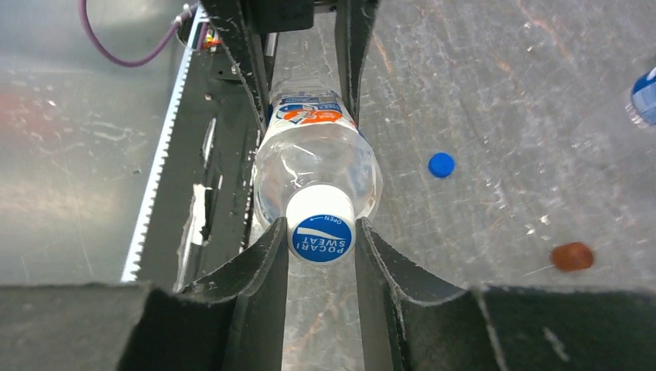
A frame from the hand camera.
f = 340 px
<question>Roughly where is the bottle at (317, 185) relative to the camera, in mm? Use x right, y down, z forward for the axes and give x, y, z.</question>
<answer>[-4, -1, 146]</answer>
